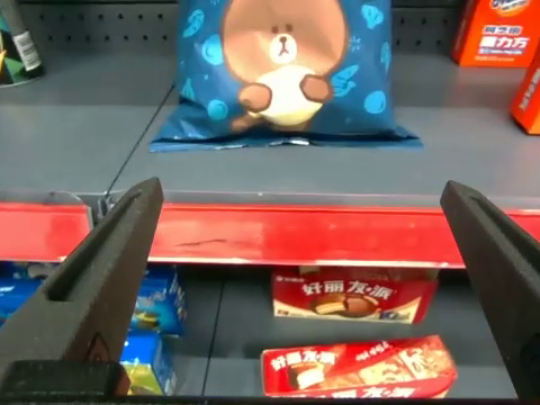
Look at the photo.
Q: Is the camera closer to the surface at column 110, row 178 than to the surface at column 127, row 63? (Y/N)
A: Y
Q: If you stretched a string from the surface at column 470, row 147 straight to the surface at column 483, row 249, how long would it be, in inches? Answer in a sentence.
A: Going straight from the surface at column 470, row 147 to the surface at column 483, row 249 covers 9.0in.
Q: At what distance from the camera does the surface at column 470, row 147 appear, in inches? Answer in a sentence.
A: The surface at column 470, row 147 appears at a camera distance of 11.5in.
